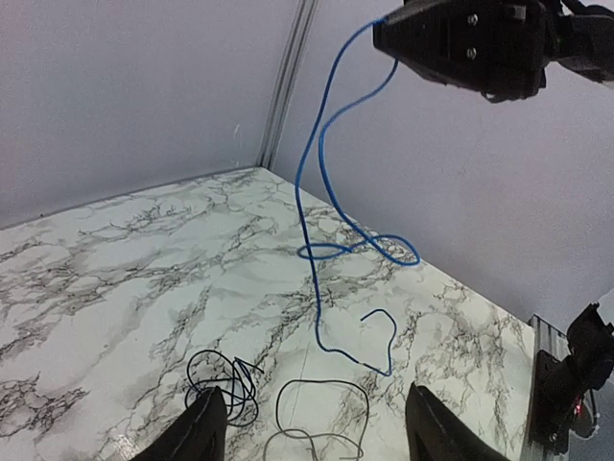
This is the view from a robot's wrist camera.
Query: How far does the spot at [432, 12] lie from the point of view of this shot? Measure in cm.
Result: It's 13.6 cm away.
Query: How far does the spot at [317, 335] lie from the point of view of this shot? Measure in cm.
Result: It's 37.0 cm away.
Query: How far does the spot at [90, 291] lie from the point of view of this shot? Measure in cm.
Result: It's 31.6 cm away.
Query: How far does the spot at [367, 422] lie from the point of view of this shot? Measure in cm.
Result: It's 28.3 cm away.
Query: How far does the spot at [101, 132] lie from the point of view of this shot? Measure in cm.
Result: It's 43.7 cm away.
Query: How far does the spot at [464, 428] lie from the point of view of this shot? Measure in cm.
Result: It's 6.4 cm away.
